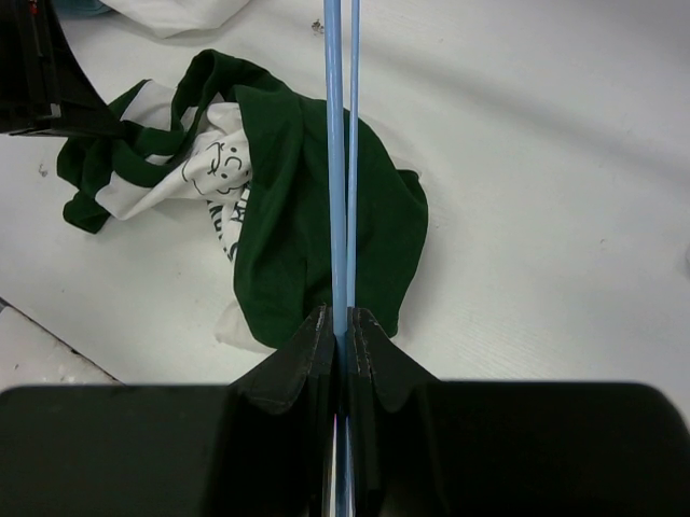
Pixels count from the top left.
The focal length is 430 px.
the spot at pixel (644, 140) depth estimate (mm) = 410
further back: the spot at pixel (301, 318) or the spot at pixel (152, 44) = spot at pixel (152, 44)
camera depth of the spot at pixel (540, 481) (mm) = 29
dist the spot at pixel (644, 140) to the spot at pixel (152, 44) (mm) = 550
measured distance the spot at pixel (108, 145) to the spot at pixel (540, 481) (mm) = 454
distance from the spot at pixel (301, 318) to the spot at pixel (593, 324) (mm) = 263
